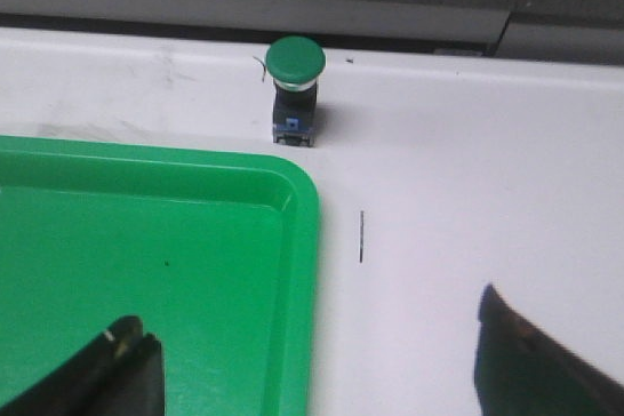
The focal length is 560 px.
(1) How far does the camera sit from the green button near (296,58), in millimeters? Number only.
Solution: 352
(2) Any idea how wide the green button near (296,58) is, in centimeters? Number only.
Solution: 3.7
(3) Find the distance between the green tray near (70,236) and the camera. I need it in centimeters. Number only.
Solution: 36.7
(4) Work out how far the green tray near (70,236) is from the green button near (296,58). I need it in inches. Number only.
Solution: 7.3
